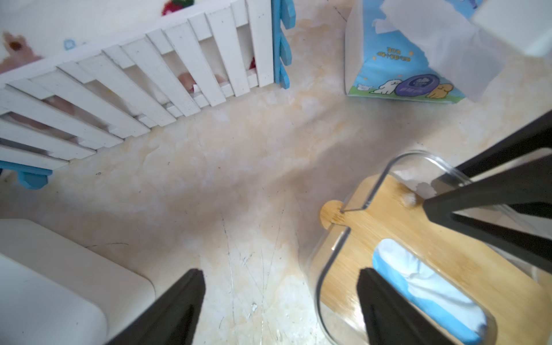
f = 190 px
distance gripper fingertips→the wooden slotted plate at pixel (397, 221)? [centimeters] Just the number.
10.2

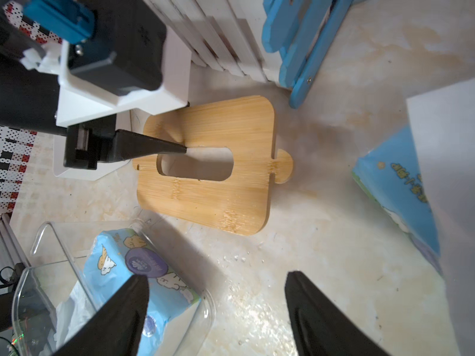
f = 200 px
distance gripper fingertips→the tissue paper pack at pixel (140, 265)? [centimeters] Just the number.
15.4

